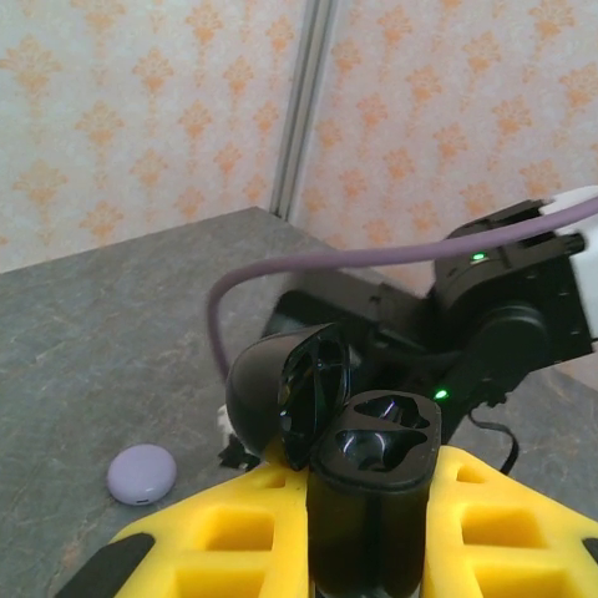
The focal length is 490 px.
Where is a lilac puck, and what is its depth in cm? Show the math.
Pixel: (142, 474)
Endpoints: (142, 445), (142, 505)
Apparent size = 505 - 445 = 60 px
True size: about 4.7 cm
Distance = focal length * true size / apparent size = 490 * 4.7 / 60 = 38.4 cm
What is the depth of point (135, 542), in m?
0.060
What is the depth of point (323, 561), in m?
0.075
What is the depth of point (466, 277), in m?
0.225
